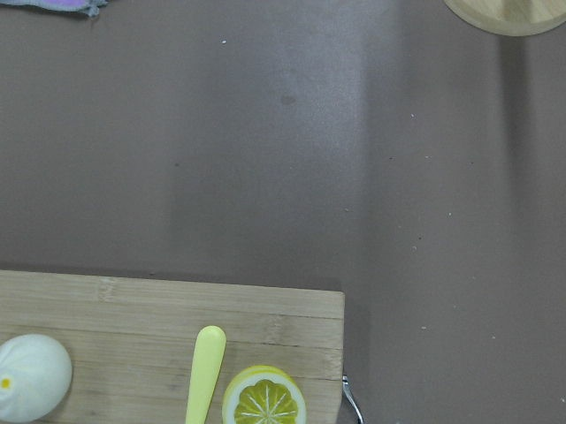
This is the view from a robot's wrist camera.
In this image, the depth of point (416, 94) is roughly 36.4 centimeters.
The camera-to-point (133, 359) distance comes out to 31.2 centimeters.
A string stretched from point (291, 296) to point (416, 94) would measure 21.0 centimeters.
